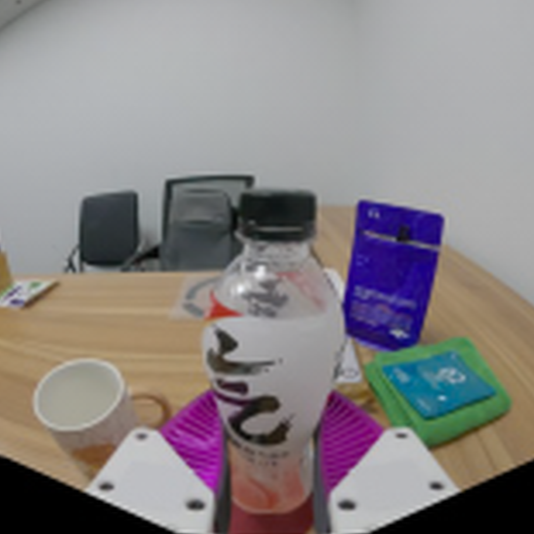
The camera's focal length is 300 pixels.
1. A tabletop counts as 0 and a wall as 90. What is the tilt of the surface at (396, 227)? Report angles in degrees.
~85°.
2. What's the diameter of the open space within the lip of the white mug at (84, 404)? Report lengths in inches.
~3 inches.
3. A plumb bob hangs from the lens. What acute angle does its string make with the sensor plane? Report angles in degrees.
~22°.
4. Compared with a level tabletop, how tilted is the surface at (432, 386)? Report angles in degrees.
~4°.
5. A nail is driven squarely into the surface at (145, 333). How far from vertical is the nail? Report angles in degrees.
~0°.
